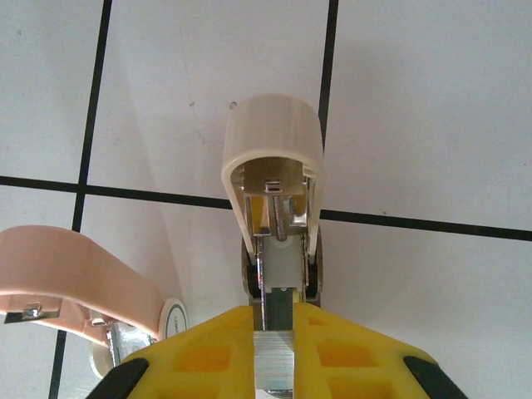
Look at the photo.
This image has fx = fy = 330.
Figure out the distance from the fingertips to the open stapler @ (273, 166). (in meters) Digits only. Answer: 0.048
